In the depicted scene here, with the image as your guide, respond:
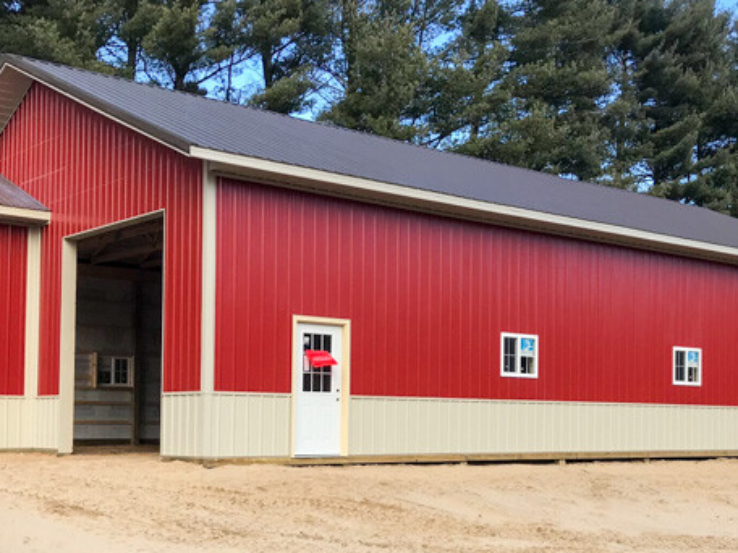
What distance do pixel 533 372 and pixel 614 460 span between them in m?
2.53

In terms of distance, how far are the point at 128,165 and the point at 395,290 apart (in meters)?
4.04

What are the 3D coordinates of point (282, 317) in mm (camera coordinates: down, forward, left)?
(527, 14080, 1101)

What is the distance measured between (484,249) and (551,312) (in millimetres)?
1772

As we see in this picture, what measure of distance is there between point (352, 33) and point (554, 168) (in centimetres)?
755

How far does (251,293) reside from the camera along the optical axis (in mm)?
13792

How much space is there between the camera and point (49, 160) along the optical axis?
17.2m

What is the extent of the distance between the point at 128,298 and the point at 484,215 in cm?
781

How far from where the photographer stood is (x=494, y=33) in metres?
35.3

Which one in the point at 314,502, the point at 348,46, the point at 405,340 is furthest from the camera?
the point at 348,46

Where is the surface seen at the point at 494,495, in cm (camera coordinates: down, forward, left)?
(268, 1336, -153)

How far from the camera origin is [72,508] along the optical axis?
10.0 meters

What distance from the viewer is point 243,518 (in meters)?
10.4

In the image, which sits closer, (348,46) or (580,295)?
(580,295)

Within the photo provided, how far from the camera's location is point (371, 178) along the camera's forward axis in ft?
48.2

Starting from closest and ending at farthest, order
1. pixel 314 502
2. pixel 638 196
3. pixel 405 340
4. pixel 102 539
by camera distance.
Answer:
pixel 102 539, pixel 314 502, pixel 405 340, pixel 638 196

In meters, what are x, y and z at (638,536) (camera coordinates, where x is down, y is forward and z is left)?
(2.86, 11.99, -2.97)

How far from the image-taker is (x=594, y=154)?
3382 cm

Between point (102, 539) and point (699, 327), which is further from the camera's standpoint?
point (699, 327)

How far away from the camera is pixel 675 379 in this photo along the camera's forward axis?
19.7 m

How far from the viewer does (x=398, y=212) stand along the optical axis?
15.5m

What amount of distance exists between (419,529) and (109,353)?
11.2 metres

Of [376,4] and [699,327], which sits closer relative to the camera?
[699,327]
